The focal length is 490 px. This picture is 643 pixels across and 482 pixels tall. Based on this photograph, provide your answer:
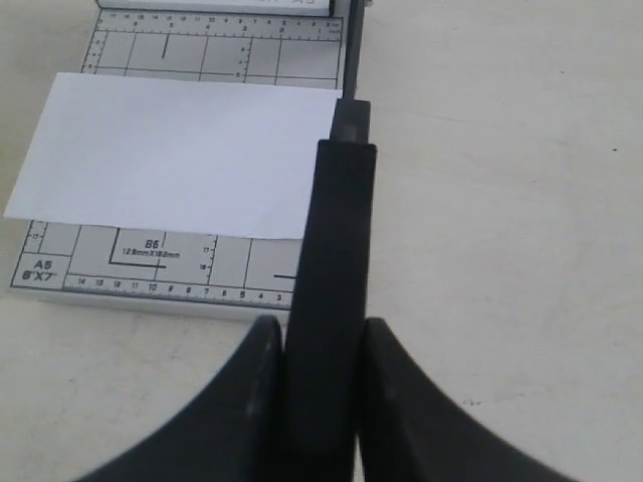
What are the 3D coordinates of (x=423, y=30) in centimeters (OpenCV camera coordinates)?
(7.8, -14.3, 37.5)

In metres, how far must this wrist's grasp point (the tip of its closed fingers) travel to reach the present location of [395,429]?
0.048

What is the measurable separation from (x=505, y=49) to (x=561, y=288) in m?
0.178

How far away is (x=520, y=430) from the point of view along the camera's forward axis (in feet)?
0.881

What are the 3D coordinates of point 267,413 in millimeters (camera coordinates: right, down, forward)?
(-8, 30, 76)

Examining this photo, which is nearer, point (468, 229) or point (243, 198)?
point (243, 198)

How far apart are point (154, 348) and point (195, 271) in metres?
0.061

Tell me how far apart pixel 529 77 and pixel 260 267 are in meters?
0.235

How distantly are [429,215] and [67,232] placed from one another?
8.58 inches

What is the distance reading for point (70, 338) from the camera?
30.2 centimetres

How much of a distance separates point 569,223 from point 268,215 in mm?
186

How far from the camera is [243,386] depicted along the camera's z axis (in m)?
0.082

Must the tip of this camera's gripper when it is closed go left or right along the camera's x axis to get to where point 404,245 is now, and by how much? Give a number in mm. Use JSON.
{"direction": "right", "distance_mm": 54}

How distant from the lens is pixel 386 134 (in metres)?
0.343

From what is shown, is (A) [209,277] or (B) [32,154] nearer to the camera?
(A) [209,277]

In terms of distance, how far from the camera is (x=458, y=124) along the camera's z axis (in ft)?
1.123

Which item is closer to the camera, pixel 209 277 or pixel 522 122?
pixel 209 277

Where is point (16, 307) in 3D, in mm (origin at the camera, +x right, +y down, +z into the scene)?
(-189, 55, 312)

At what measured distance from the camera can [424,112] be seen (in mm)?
347

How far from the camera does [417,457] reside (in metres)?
0.063

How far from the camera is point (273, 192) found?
28.9cm

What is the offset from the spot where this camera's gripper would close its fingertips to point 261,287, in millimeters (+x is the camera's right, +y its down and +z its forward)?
(-31, 5, 148)

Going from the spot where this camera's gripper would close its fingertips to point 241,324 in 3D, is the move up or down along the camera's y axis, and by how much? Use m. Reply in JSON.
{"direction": "down", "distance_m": 0.031}

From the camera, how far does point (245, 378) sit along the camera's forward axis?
0.277 ft

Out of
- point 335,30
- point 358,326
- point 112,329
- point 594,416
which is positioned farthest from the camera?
point 335,30

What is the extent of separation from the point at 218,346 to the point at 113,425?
7.1 cm

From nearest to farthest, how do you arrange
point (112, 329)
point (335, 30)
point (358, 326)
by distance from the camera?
1. point (358, 326)
2. point (112, 329)
3. point (335, 30)
